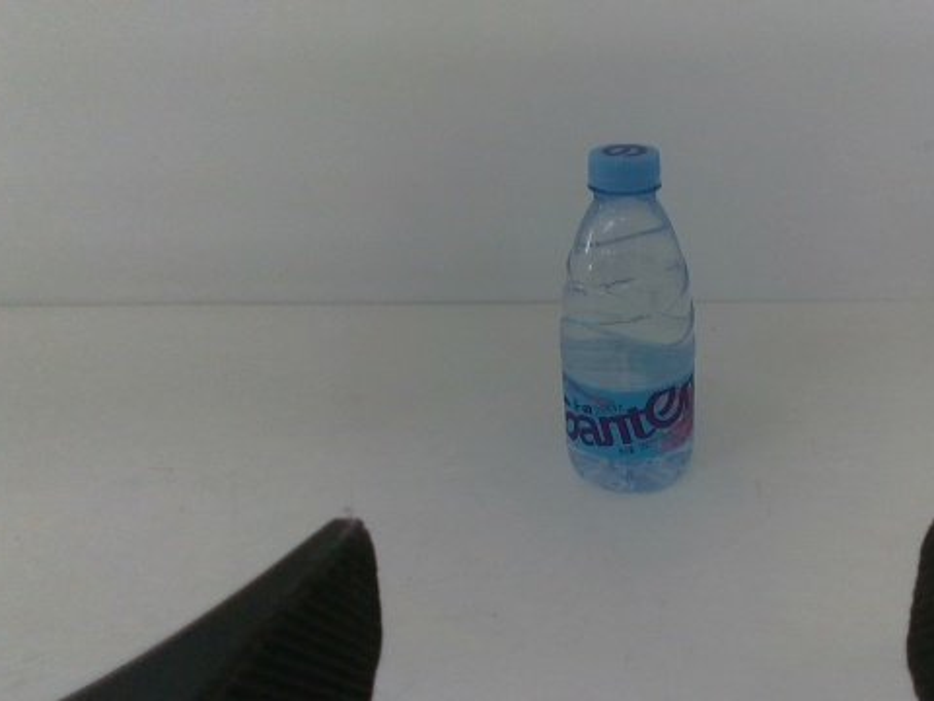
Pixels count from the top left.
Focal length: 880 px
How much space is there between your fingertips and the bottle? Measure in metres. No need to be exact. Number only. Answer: 0.29
